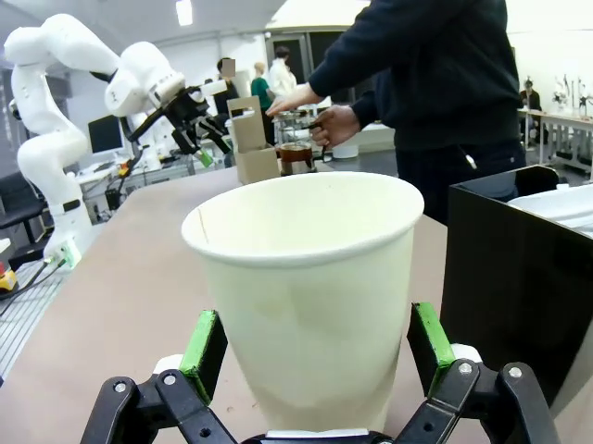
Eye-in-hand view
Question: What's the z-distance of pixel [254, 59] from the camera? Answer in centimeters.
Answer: The camera is 597.3 cm from pixel [254, 59].

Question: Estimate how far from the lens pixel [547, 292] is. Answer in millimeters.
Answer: About 133 mm.

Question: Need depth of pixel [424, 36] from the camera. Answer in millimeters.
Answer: About 471 mm from the camera.

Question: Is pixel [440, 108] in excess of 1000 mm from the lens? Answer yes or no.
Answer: no

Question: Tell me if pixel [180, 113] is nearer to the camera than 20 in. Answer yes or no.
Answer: no

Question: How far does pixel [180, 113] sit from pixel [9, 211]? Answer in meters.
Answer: 2.805 m

